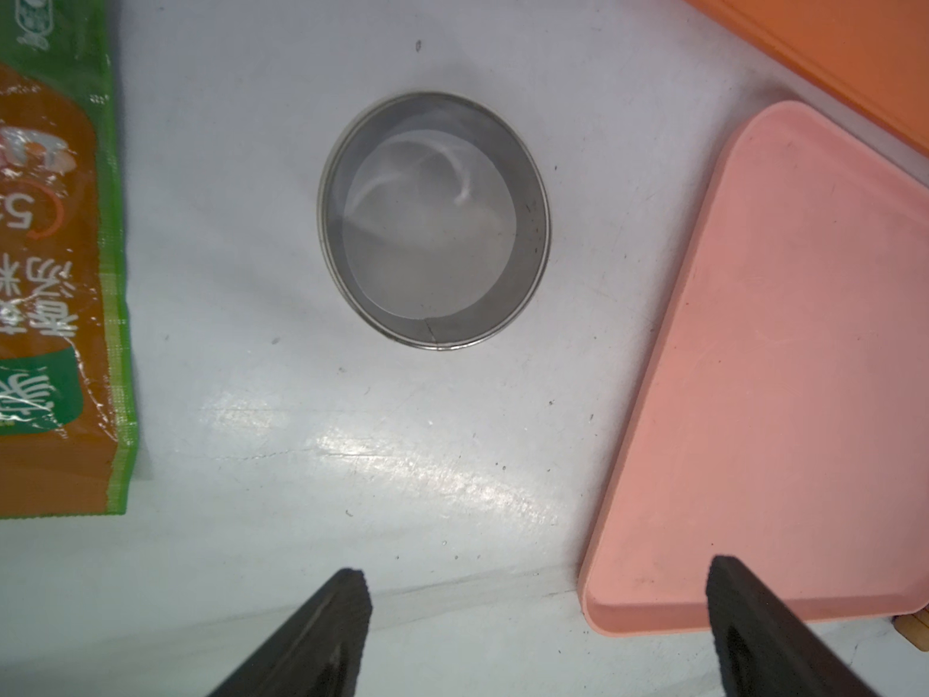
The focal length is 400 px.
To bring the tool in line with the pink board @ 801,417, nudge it right.
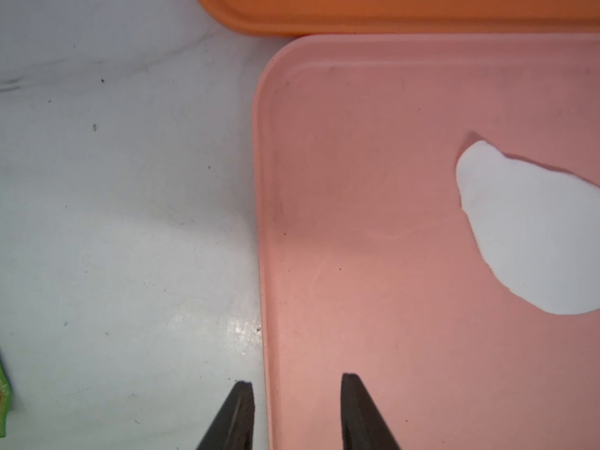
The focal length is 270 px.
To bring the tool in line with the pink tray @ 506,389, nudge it right.
